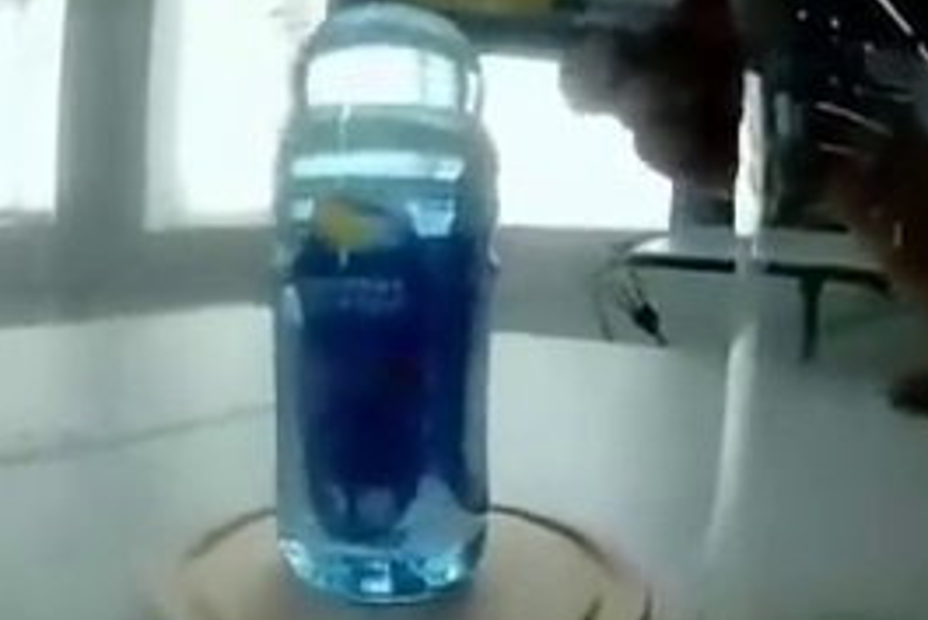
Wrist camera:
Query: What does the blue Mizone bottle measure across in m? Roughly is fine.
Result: 0.06 meters
